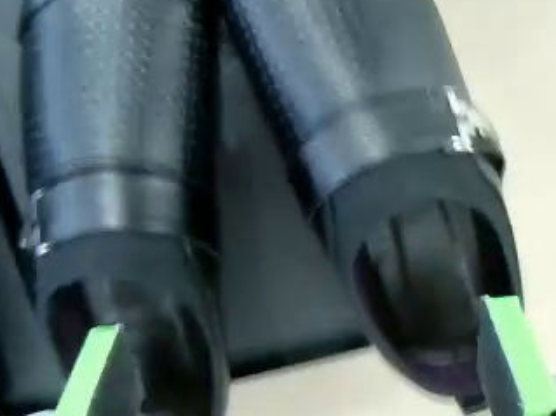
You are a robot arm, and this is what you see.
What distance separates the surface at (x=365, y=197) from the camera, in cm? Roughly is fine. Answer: 18
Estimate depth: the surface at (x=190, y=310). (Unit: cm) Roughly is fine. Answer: 21
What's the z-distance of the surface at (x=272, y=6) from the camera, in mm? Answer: 210
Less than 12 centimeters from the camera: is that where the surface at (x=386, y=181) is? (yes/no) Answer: No
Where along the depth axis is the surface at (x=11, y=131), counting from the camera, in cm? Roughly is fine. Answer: 28
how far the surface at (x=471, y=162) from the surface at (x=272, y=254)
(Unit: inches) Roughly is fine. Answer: 6
